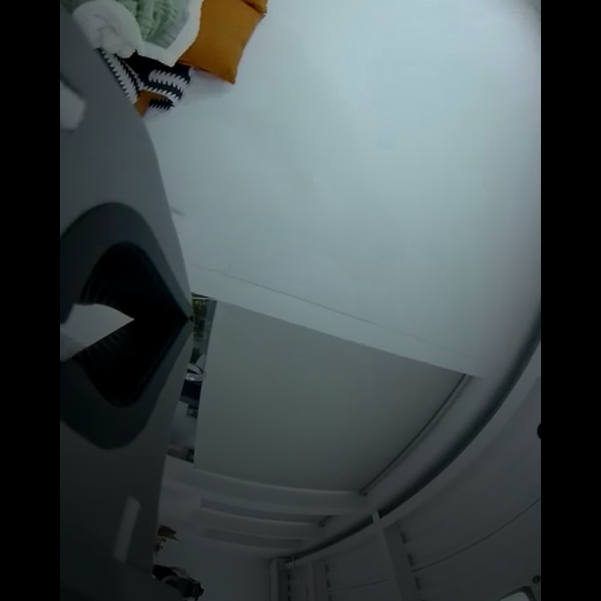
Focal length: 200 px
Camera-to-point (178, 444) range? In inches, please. 60.3 inches
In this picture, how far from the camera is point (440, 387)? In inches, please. 43.3 inches
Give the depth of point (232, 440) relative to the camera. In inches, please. 44.0 inches
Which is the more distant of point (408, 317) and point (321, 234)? Point (408, 317)
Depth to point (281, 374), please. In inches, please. 38.2 inches
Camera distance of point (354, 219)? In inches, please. 25.0 inches
